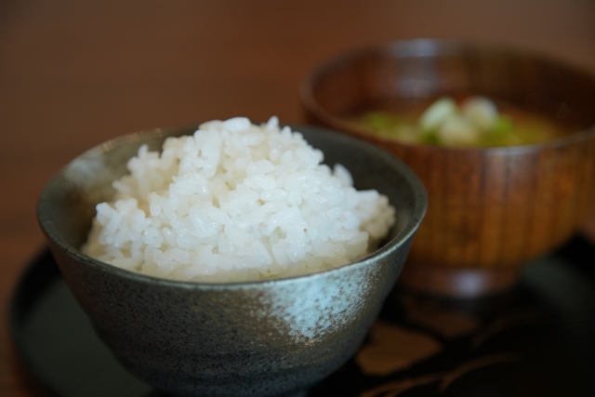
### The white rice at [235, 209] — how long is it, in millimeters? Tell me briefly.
It's 93 millimeters long.

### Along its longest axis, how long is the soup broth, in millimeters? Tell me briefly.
I make the soup broth about 101 millimeters.

